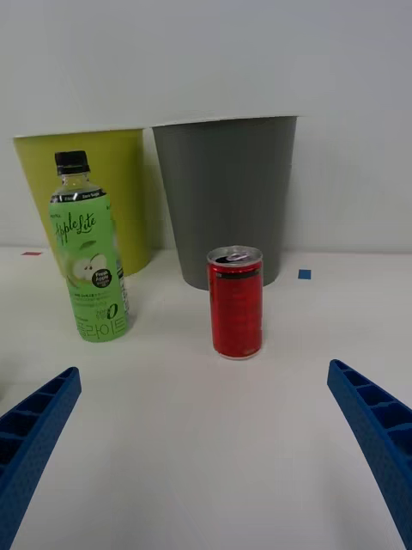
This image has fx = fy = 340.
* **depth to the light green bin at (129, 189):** 20.7 in
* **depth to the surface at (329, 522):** 7.7 in
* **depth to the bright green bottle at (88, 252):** 13.6 in
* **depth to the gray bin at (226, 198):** 16.8 in
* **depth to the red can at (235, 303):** 12.4 in
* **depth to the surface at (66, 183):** 13.4 in
